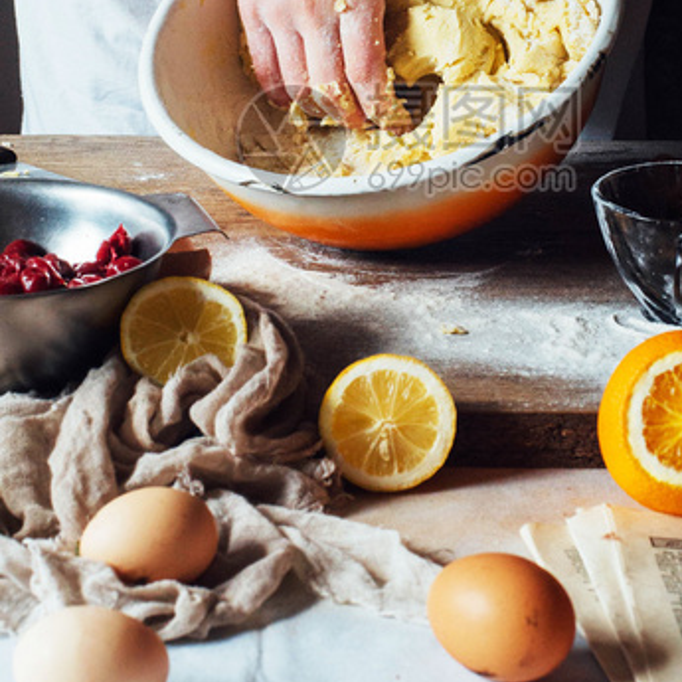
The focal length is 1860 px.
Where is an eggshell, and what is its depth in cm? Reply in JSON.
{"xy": [89, 665], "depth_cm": 68.1}
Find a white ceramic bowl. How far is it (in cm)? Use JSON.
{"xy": [410, 194], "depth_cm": 92.1}
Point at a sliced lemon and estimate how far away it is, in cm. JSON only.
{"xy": [388, 422], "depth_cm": 82.6}
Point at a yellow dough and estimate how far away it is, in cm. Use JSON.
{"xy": [457, 60], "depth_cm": 100.1}
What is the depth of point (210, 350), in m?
0.86
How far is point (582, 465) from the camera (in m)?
0.85
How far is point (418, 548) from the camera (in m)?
0.78
